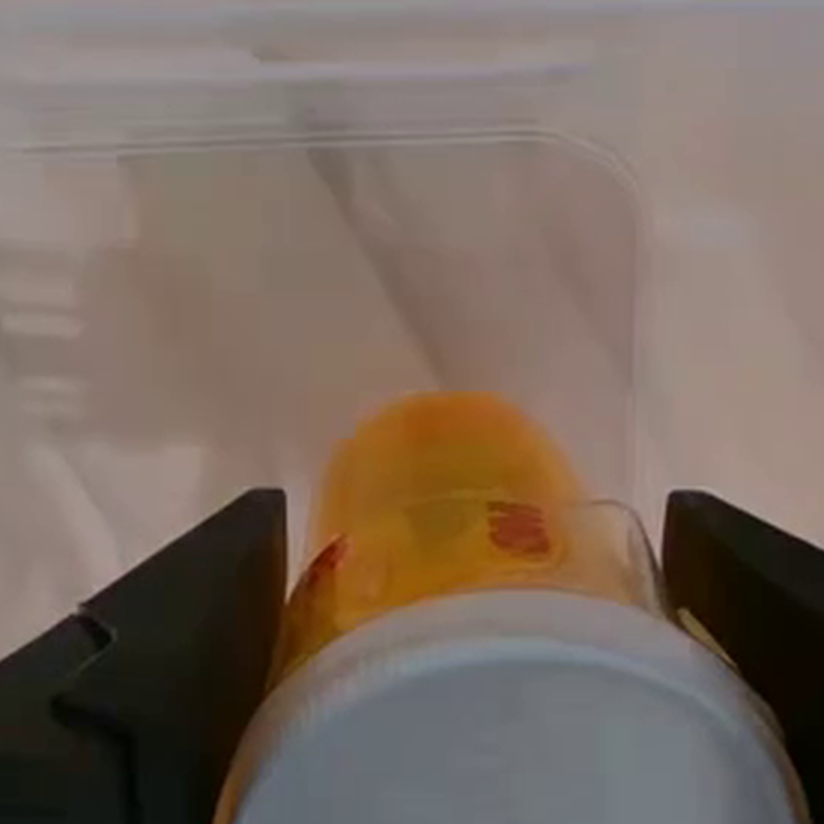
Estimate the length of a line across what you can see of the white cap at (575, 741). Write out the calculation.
True size ≈ 4.0 cm
Edges: (243, 741), (777, 741)
Size in pixels = 777 - 243 = 534 px
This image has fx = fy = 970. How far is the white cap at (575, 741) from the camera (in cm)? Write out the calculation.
Depth = focal length · true size / size in pixels = 970 · 4.0 / 534 = 7.3 cm
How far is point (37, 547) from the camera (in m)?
0.159
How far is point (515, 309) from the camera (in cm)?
16.3
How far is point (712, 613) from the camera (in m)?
0.094
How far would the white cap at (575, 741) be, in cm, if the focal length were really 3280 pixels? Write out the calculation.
Depth = focal length · true size / size in pixels = 3280 · 4.0 / 534 = 24.6 cm
